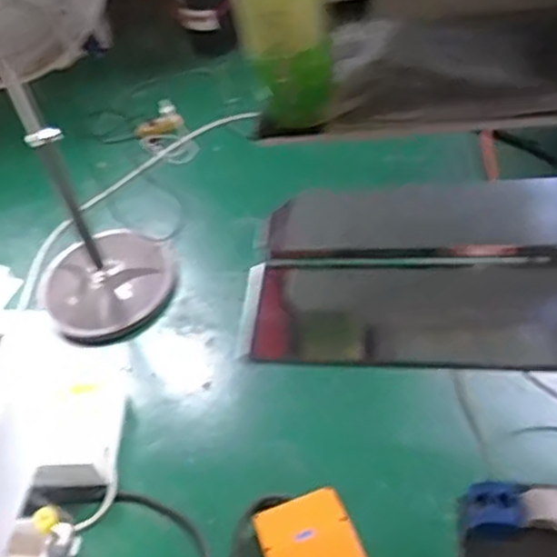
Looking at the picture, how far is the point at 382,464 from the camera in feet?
5.40

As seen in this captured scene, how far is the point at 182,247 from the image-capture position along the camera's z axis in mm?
2147

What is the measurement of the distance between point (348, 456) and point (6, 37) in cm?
121.0

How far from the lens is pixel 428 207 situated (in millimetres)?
835

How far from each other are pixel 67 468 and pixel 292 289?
85.3 centimetres

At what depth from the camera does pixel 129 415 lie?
181.3cm

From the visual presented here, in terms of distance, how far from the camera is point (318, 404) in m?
1.68

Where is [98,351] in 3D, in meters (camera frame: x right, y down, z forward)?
(-0.479, 0.193, 1.854)

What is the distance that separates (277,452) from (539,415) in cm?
59.6

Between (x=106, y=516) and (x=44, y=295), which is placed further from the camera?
(x=44, y=295)

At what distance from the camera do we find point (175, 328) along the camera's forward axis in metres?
2.01

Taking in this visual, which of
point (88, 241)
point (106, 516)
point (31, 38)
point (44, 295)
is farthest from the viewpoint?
point (44, 295)

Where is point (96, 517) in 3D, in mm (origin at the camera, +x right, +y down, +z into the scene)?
(-419, 546, 1631)

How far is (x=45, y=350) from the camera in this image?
179.8 cm

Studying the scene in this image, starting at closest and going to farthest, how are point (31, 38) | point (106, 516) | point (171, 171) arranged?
1. point (31, 38)
2. point (106, 516)
3. point (171, 171)

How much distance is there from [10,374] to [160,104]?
48.88 inches

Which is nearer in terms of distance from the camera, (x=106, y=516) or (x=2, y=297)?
(x=106, y=516)

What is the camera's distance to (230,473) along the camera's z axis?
171.3cm

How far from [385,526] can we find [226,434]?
419 millimetres

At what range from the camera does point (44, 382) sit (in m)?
1.75

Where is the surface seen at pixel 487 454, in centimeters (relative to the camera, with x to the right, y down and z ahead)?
(46.9, 39.5, 167.5)

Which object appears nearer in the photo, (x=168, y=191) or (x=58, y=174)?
(x=58, y=174)

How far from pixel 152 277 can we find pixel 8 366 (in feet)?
1.78
